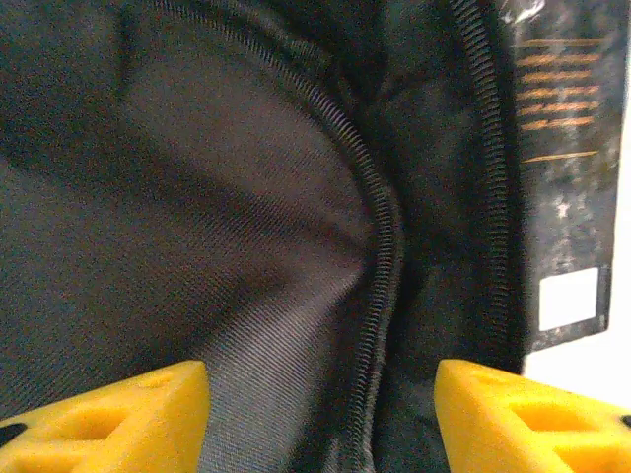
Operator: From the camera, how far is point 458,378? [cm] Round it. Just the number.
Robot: 8
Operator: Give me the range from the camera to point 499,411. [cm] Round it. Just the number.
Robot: 7
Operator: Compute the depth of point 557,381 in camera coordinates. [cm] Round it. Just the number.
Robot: 23
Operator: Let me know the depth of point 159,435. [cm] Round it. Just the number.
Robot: 7
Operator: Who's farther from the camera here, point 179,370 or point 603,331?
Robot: point 603,331
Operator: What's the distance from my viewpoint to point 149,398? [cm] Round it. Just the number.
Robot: 7
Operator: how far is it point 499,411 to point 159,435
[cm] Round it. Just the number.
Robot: 6
